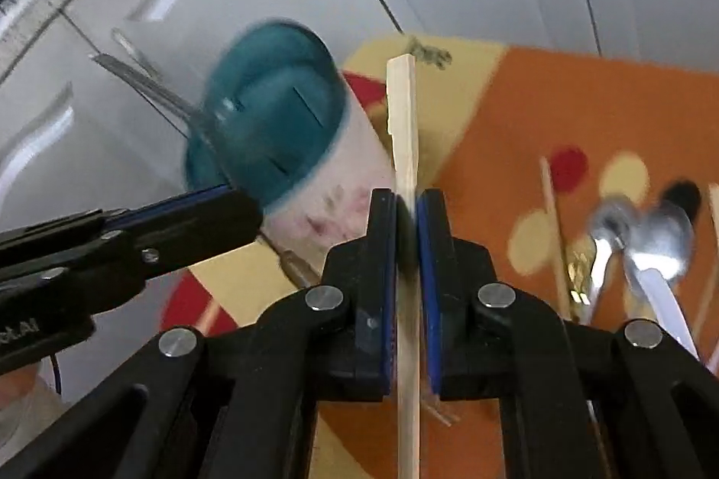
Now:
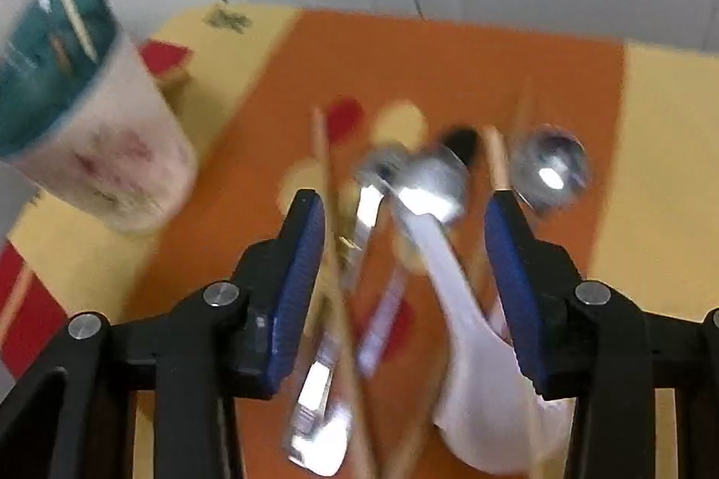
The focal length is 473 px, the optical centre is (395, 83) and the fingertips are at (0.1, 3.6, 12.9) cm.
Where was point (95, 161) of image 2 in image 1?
[326, 223]
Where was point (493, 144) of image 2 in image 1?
[716, 202]
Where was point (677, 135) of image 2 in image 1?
out of view
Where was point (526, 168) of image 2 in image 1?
out of view
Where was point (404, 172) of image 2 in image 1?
[633, 228]
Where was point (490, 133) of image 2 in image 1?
[713, 190]
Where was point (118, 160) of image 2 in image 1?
[348, 218]
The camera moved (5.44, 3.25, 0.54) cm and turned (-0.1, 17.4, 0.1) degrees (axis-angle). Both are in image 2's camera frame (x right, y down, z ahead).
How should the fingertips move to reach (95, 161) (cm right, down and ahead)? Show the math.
Match in image 1: (326, 223)
Lens distortion: too large to triangulate
Estimated depth ≈ 22.3 cm
Right of the camera ≈ -16.7 cm
Down from the camera ≈ 4.3 cm
Offset = (right, down, depth) - fingertips = (-16.7, 4.3, 22.3) - (0.1, 3.6, 12.9) = (-16.8, 0.7, 9.4) cm
Between the fingers? no
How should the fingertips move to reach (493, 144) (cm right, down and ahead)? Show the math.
Match in image 1: (716, 202)
Lens distortion: too large to triangulate
Estimated depth ≈ 25.4 cm
Right of the camera = (x - centre x) * depth / focal length = (493 - 395) * 25.4 / 473 = 5.3 cm
Down from the camera = (y - centre y) * depth / focal length = (144 - 83) * 25.4 / 473 = 3.3 cm
Offset = (right, down, depth) - fingertips = (5.3, 3.3, 25.4) - (0.1, 3.6, 12.9) = (5.2, -0.3, 12.5) cm
Between the fingers? no
